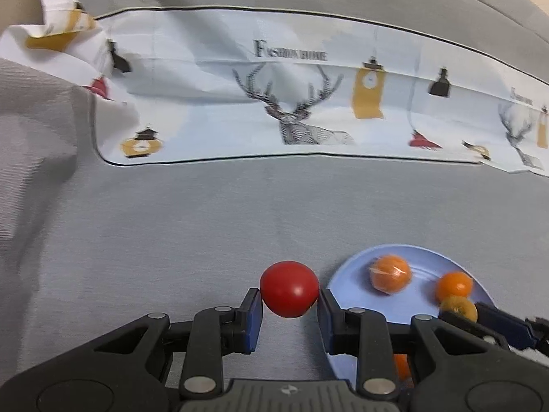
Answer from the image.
How far would I have to move to get from the red tomato at (288, 288) to the light blue plate at (343, 280) in a straight line, in mm?
Around 143 mm, point to point.
How much jaw opening does the red tomato require, in mm?
It measures about 29 mm.
